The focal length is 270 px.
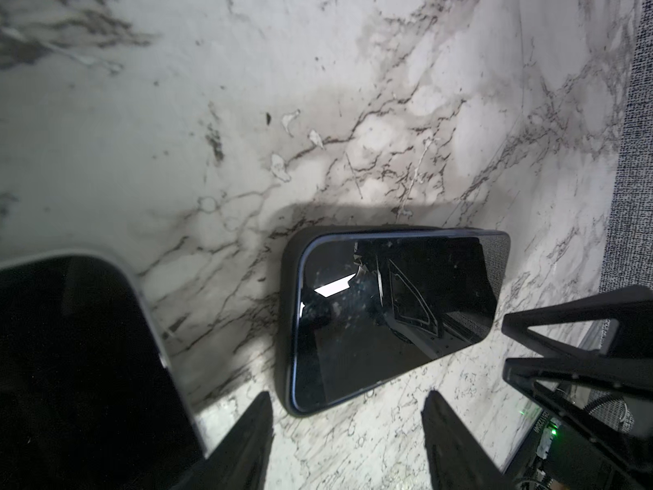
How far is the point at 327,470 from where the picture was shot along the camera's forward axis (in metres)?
0.14

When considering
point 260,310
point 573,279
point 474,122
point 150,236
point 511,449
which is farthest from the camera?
point 573,279

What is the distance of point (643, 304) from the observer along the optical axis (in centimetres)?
14.2

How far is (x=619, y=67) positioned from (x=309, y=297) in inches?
18.21

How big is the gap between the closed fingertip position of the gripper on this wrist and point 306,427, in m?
0.04

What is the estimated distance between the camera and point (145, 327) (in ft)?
0.25

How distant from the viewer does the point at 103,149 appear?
7.5cm

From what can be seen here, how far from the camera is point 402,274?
0.402 ft

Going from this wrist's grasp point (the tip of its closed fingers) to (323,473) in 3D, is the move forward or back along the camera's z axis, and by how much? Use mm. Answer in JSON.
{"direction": "forward", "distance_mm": 43}

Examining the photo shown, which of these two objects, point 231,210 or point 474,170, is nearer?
point 231,210

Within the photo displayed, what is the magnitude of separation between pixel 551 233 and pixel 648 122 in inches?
12.73

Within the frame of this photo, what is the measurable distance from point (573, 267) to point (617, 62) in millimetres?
228

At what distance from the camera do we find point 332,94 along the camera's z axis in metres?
0.11

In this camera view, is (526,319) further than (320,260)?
Yes

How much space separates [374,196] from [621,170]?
555 mm

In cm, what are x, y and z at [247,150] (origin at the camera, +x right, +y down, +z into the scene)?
(-2.6, -2.9, 9.4)

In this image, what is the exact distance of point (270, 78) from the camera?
95 millimetres

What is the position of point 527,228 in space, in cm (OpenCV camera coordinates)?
(17.8, -1.4, 22.9)

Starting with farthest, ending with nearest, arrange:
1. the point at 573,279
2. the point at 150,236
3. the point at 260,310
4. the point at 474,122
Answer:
the point at 573,279 → the point at 474,122 → the point at 260,310 → the point at 150,236

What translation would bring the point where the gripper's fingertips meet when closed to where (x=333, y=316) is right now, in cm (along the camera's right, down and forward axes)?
(-0.3, -2.7, 1.4)

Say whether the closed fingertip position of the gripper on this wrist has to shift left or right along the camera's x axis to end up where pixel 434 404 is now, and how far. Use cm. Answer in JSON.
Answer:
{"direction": "right", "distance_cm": 2.8}

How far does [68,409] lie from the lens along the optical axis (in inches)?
2.76

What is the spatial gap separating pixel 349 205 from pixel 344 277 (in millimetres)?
31

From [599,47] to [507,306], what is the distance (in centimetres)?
26.3

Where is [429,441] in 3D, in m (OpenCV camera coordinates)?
(0.034, 0.060, 0.086)

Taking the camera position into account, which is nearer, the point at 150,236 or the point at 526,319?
the point at 150,236

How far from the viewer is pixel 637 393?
0.368ft
